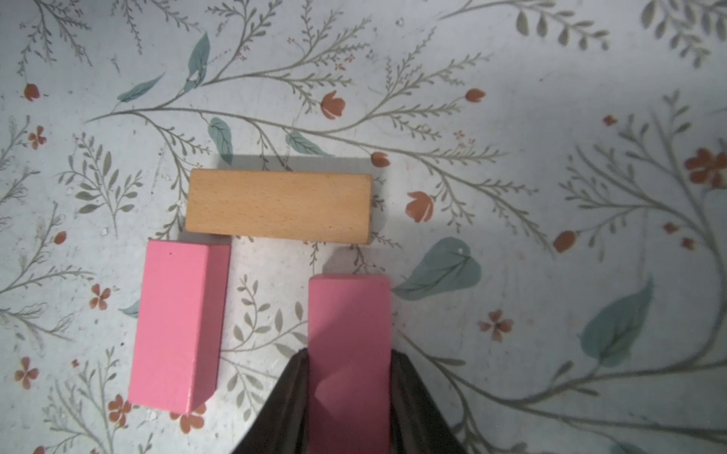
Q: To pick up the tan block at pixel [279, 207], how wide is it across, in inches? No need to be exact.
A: approx. 1in
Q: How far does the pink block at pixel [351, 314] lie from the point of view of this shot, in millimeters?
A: approx. 82mm
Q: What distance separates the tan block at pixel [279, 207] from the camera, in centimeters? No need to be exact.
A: approx. 10cm
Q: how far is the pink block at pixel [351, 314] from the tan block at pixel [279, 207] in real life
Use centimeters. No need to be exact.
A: approx. 5cm
